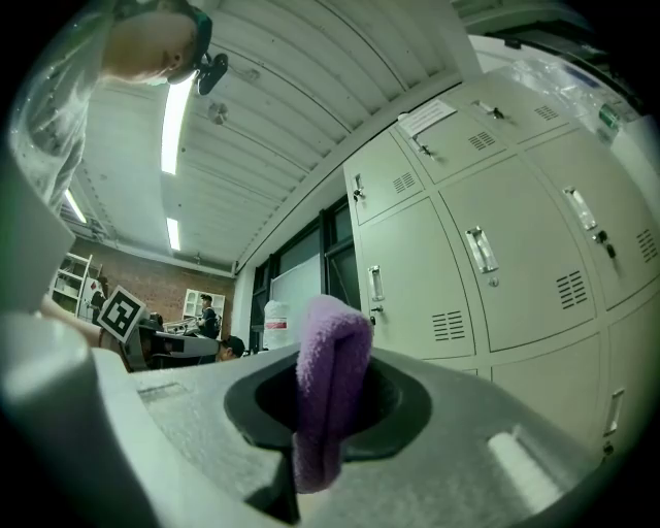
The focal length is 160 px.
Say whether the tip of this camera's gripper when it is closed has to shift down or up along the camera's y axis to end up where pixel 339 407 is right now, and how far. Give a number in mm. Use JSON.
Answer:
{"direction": "down", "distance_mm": 17}

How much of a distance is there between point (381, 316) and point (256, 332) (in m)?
3.772

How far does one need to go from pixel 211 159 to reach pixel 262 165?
2.246ft

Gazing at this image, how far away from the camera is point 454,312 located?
29.0 cm

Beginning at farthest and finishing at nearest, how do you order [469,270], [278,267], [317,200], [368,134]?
[278,267] > [317,200] > [368,134] > [469,270]

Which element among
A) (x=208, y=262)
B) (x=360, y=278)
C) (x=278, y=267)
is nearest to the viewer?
(x=360, y=278)

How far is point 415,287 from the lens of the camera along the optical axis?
1.228 ft

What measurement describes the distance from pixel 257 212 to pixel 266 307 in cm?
182.9

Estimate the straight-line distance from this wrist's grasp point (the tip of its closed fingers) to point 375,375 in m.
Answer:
0.051

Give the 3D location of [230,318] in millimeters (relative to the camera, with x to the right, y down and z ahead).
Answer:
(-2861, 1551, 3881)

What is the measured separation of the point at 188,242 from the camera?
9.907 feet

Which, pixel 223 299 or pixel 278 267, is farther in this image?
pixel 223 299

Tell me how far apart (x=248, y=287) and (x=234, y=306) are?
2.847 feet

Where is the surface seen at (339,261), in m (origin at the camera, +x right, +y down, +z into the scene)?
(0.105, -0.028, 1.799)

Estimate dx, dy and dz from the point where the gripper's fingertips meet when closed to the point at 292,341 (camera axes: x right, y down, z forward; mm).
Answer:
(-361, 696, 1278)

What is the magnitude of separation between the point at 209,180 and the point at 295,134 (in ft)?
4.641

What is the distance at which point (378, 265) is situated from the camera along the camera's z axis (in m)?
0.473

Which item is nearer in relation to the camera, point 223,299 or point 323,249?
point 323,249

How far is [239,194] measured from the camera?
2.090 m

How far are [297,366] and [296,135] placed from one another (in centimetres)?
204.4

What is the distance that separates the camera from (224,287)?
13.238 feet

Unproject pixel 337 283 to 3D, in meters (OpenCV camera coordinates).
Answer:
(0.079, 0.220, 1.765)

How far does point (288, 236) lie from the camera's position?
2.715m

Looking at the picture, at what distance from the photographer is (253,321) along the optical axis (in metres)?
3.451

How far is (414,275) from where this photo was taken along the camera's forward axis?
0.384 m

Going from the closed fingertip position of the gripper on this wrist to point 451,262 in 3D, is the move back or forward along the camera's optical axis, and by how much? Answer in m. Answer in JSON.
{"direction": "forward", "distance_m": 0.214}

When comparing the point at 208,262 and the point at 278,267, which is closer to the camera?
the point at 278,267
